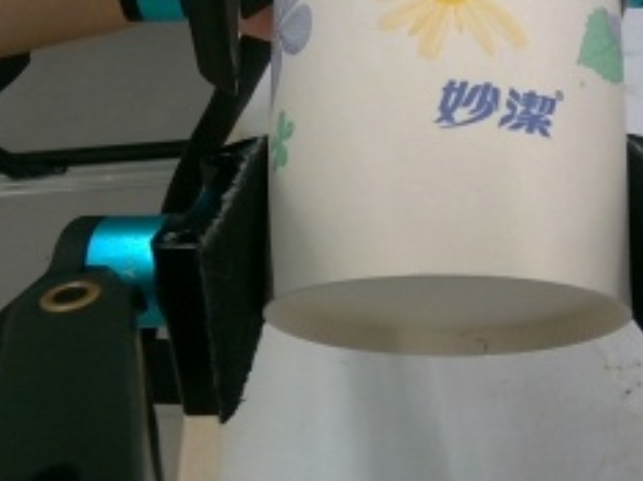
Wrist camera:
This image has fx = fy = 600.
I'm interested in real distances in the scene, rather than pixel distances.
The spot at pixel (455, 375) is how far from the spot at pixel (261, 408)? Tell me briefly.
The distance is about 0.071 metres.
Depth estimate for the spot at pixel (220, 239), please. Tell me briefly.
Estimated at 0.080 metres.
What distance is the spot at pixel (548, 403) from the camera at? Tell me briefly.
0.204 metres from the camera.
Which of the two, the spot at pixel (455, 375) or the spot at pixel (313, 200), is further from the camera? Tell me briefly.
The spot at pixel (455, 375) lies farther out.
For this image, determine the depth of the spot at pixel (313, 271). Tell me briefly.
Depth: 0.081 metres.
